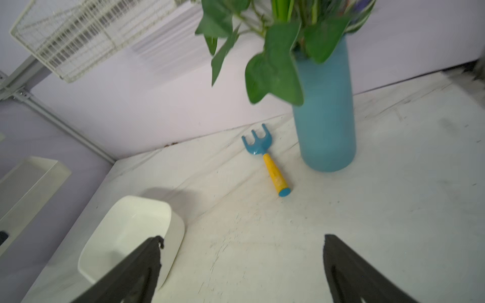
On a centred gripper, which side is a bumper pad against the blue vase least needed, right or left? left
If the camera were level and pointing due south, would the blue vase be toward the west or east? west
